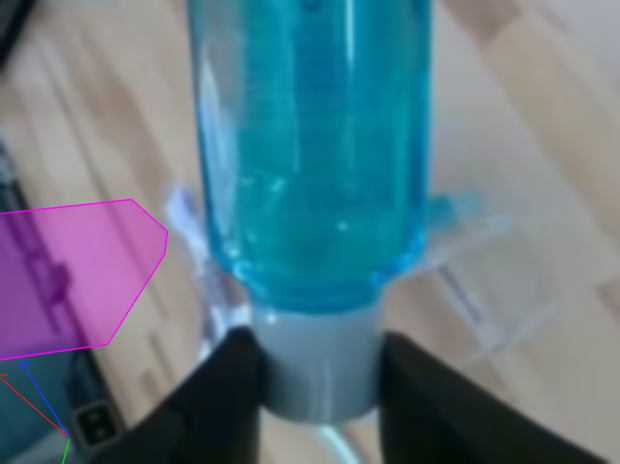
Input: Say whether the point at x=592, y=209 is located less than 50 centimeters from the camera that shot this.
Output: Yes
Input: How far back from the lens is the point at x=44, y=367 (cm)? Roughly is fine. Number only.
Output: 66
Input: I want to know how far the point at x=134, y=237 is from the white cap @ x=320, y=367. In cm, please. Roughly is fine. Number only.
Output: 50
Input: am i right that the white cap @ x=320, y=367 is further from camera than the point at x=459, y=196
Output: No
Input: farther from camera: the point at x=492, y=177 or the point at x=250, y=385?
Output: point at x=492, y=177
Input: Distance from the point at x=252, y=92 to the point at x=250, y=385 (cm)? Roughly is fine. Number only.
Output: 4
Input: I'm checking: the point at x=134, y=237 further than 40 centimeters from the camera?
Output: Yes
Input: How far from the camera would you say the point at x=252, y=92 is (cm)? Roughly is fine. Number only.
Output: 8
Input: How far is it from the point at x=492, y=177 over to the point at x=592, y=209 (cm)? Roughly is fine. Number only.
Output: 6
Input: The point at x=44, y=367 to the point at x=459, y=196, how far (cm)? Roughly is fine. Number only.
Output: 53
